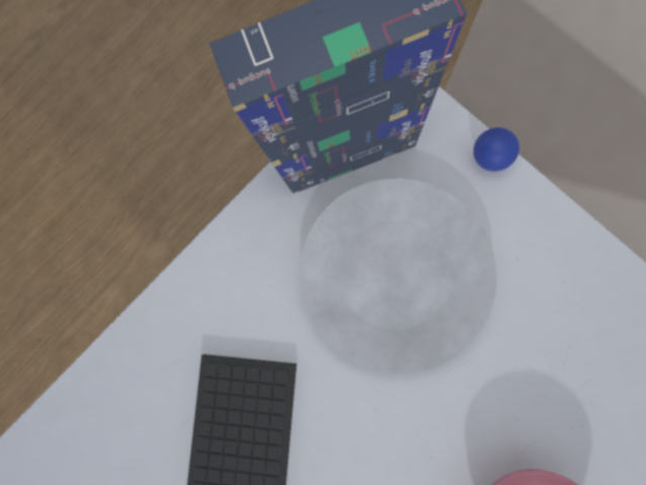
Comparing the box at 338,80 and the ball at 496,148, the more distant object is the ball.
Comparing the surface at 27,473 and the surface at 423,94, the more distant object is the surface at 27,473.
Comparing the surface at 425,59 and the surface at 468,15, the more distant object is the surface at 468,15.
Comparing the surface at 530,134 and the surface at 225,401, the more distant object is the surface at 530,134.
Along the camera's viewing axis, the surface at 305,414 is 22.3 inches out.
